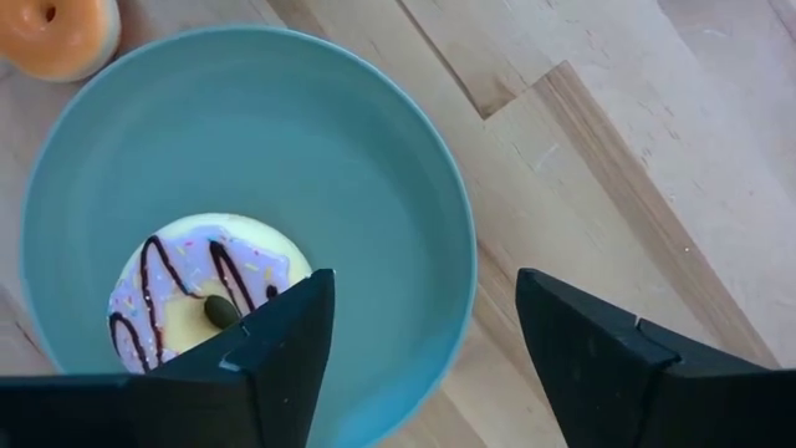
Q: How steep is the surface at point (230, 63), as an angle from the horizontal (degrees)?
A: 40 deg
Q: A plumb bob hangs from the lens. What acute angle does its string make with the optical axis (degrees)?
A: 6 deg
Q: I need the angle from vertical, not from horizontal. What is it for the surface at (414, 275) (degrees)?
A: 79 deg
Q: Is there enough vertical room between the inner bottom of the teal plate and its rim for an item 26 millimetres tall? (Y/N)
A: N
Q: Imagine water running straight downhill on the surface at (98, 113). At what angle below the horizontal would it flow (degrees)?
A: 51 deg
